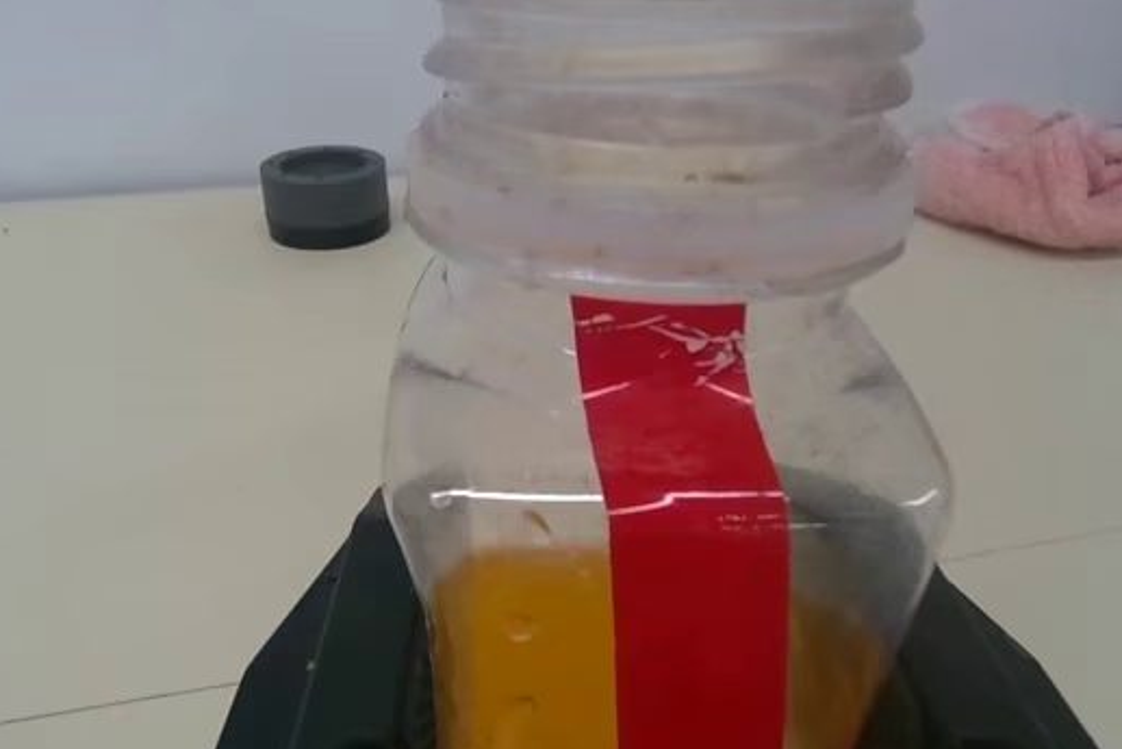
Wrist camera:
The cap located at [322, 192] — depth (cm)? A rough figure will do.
approximately 41 centimetres
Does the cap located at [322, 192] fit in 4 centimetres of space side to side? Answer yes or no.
no
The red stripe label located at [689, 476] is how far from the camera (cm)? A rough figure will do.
approximately 6 centimetres
